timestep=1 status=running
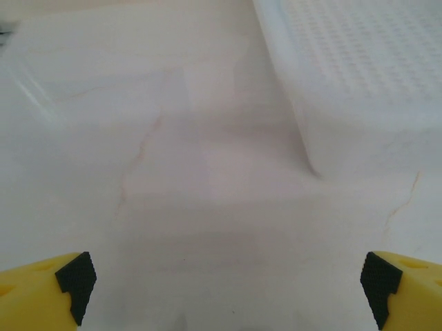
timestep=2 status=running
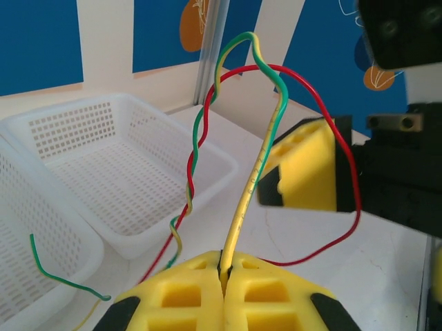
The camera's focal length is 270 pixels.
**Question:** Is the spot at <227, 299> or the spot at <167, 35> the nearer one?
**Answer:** The spot at <227, 299>

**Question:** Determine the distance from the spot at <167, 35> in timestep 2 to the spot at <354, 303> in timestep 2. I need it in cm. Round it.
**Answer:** 70 centimetres

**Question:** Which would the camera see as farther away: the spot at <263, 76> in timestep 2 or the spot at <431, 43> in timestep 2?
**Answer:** The spot at <263, 76> in timestep 2

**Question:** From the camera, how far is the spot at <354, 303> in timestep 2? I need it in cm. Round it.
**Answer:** 44 centimetres

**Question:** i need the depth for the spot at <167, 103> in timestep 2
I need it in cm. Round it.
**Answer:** 81 centimetres

